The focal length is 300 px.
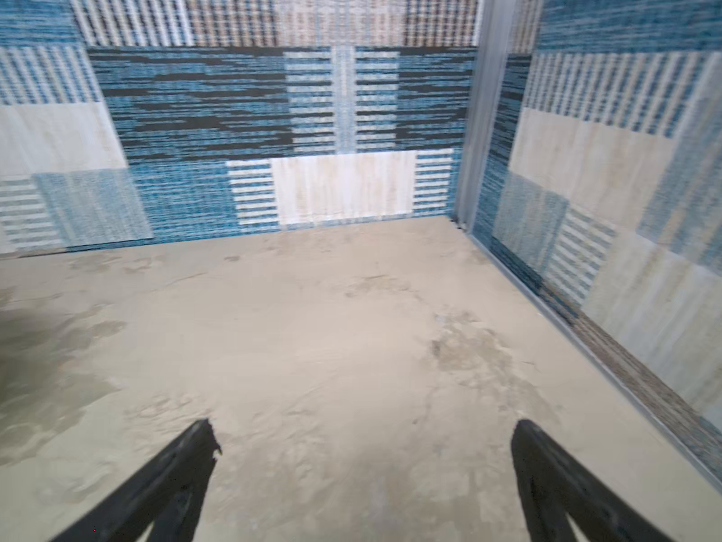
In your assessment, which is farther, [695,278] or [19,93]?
[19,93]

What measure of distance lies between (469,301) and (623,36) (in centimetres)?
29.0

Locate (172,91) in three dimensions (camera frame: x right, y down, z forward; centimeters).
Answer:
(-26.8, -24.0, 43.4)

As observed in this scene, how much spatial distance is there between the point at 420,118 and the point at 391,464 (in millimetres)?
483

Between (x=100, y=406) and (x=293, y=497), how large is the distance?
19.0 cm

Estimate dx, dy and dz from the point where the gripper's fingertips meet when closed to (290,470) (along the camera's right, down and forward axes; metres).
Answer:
(-0.051, 0.087, 0.131)

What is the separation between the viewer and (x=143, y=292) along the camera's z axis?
1.294 feet

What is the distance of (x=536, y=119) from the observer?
1.357 ft

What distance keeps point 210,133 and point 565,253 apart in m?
0.535

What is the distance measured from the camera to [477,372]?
0.966 feet

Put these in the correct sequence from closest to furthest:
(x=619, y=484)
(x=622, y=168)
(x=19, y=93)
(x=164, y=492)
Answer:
(x=164, y=492) → (x=619, y=484) → (x=622, y=168) → (x=19, y=93)

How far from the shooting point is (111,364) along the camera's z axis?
301mm

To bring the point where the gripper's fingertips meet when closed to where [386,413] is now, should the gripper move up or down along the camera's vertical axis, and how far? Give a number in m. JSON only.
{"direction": "down", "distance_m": 0.063}

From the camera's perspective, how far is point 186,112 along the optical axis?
1.476ft

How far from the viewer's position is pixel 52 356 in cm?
30.9

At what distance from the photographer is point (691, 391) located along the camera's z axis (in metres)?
0.278

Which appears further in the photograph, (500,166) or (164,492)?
(500,166)

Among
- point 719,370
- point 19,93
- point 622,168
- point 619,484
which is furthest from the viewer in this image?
point 19,93

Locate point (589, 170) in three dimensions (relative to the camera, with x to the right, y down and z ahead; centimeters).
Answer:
(26.2, -10.9, 34.7)

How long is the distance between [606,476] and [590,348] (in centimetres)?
19.2

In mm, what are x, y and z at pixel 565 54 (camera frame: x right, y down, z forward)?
(242, -239, 355)

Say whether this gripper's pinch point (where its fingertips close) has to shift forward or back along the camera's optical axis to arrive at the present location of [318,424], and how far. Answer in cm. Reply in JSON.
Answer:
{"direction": "forward", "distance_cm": 15.8}

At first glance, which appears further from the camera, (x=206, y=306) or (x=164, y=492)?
(x=206, y=306)

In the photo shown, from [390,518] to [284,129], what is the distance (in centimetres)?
48.3

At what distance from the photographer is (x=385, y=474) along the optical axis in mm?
223

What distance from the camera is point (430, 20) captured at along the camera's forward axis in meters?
0.448

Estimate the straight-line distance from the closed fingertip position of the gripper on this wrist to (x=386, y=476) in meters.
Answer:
0.157
